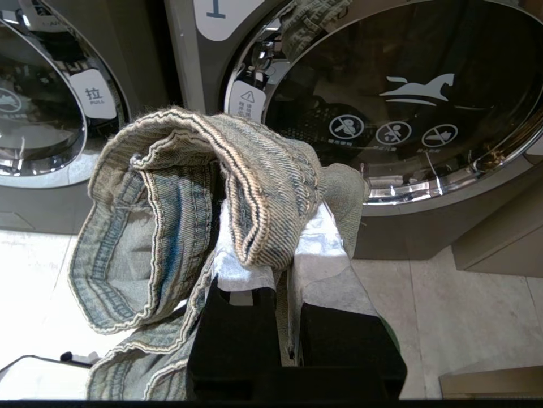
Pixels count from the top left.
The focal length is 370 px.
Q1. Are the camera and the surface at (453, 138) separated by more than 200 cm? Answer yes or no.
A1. No

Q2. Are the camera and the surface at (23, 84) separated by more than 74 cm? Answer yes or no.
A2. No

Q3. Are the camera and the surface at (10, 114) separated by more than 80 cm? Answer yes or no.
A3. No

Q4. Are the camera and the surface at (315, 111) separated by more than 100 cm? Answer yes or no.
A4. No

